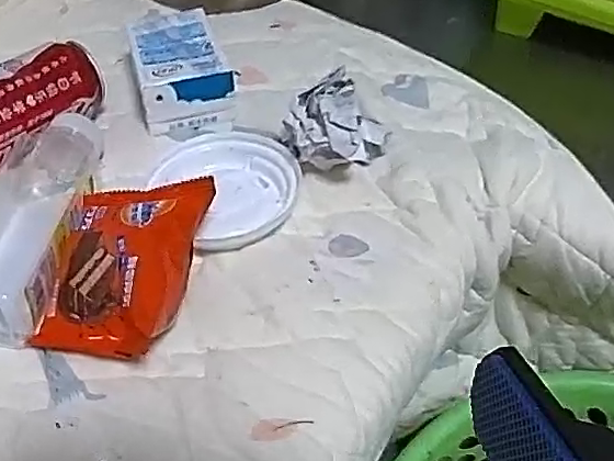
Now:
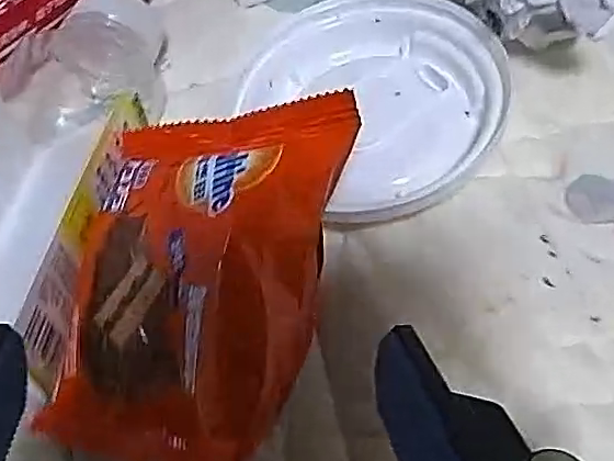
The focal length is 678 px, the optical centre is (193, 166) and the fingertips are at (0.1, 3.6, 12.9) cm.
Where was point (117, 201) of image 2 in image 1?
[85, 225]
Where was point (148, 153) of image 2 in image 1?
[101, 203]
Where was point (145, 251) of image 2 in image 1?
[102, 247]
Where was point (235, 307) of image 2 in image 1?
[150, 269]
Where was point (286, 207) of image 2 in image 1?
[177, 229]
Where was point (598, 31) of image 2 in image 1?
[350, 157]
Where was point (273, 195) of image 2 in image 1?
[171, 222]
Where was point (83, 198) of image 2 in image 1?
[62, 225]
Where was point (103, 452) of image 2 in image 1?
[71, 349]
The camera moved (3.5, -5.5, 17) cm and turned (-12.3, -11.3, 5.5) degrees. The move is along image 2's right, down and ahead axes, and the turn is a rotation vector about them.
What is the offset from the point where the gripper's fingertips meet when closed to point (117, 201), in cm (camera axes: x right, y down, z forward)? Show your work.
In image 1: (85, 225)
Lens distortion: small
Corrected for the turn = (85, 225) rotated by (12.3, 11.3, -5.5) degrees = (219, 82)
Shift in y = 82 - 201 = -119 px
Pixels from centre = 82 - 166 = -84 px
Depth = (focal length × move down - pixels from centre × move ahead) / shift = (678 × (-5.5) - (-84) × 17) / (-119) = (-3729 - (-1428)) / (-119) = -2301 / (-119) = 19.3 cm
Right of the camera = (x - centre x) × depth / focal length = (117 - 193) × 19.3 / 678 = -2.2 cm
Down from the camera = (y - centre y) × depth / focal length = (201 - 166) × 19.3 / 678 = 1.0 cm
From the fingertips = (right, down, depth) - fingertips = (-2.2, 1.0, 19.3) - (0.1, 3.6, 12.9) = (-2.3, -2.6, 6.4) cm
Between the fingers? no
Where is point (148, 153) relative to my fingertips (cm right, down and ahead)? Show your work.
In image 1: (101, 203)
Lens distortion: small
Corrected for the turn = (101, 203) rotated by (12.3, 11.3, -5.5) degrees = (232, 59)
Shift in y = 59 - 153 = -94 px
Pixels from centre = 59 - 166 = -107 px
Depth = (focal length × move down - pixels from centre × move ahead) / shift = (678 × (-5.5) - (-107) × 17) / (-94) = (-3729 - (-1819)) / (-94) = -1910 / (-94) = 20.3 cm
Right of the camera = (x - centre x) × depth / focal length = (148 - 193) × 20.3 / 678 = -1.3 cm
Down from the camera = (y - centre y) × depth / focal length = (153 - 166) × 20.3 / 678 = -0.4 cm
From the fingertips = (right, down, depth) - fingertips = (-1.3, -0.4, 20.3) - (0.1, 3.6, 12.9) = (-1.4, -4.0, 7.4) cm
Between the fingers? no
